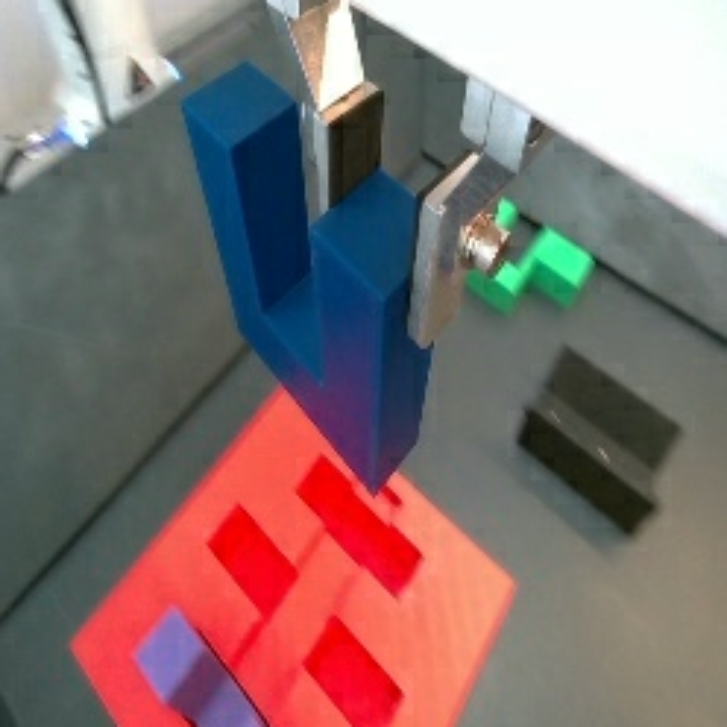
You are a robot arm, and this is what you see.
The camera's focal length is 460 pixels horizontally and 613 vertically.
> How far is the spot at pixel (285, 156) away from the spot at pixel (291, 230) (cm)?
Somewhere around 2.7 centimeters.
> When you look at this photo, can you tell me which of the two, the spot at pixel (429, 672) or the spot at pixel (640, 605), is positioned farther away from the camera that took it?
That would be the spot at pixel (640, 605).
> What's the z-distance of the spot at pixel (177, 408) from the camera (cm)?
I'd estimate 45.8 centimeters.
> What depth would a depth sensor at the camera report for the spot at pixel (171, 458) (cm)?
That's 44.4 centimeters.
> Verify: the spot at pixel (285, 156) has smaller depth from the camera than the spot at pixel (561, 461). Write 1 for yes and 0 for no.
1
> Tell me the distance from the viewpoint to the spot at pixel (291, 230). (Unit: cm)
The camera is 19.8 centimeters from the spot at pixel (291, 230).
